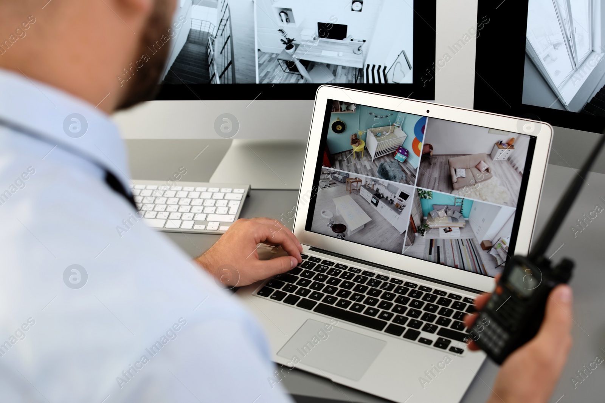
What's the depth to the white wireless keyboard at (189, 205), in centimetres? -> 95.3cm
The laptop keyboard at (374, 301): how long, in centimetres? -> 25.6cm
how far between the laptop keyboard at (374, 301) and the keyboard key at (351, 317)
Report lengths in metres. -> 0.041m
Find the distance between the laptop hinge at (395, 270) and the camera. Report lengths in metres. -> 0.791m
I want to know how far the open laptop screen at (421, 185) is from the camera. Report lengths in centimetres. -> 77.7cm
